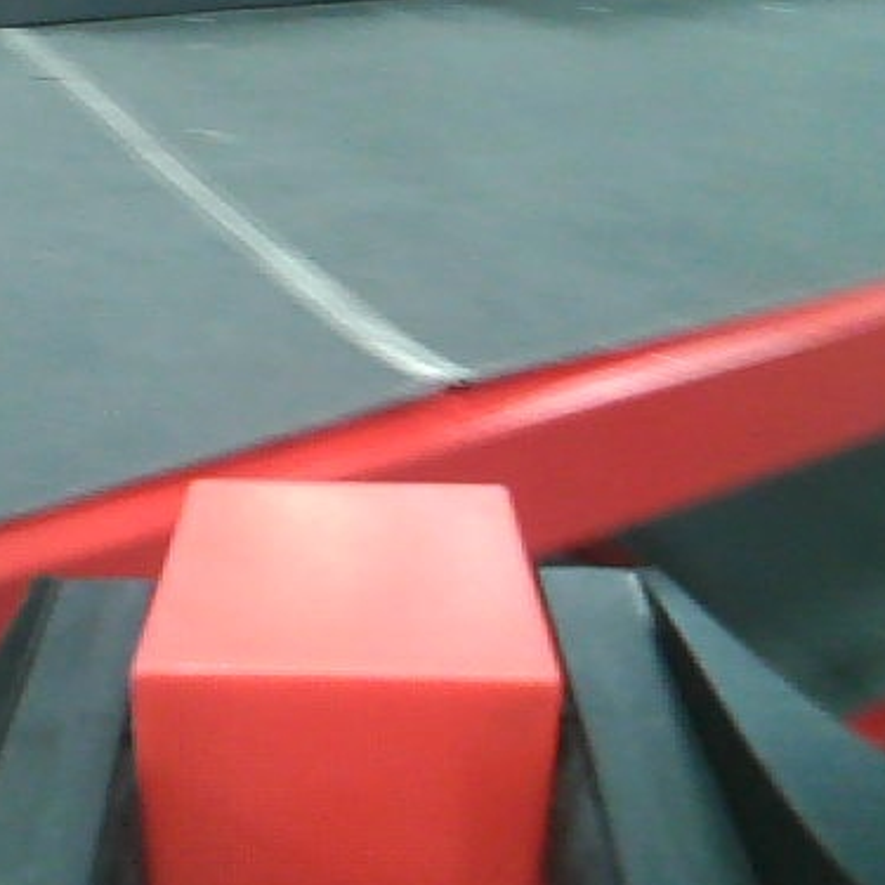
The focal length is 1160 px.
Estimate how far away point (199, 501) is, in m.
0.109
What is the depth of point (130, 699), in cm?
9.0
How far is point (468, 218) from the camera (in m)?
0.848
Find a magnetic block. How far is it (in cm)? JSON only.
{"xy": [343, 692], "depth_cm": 8.9}
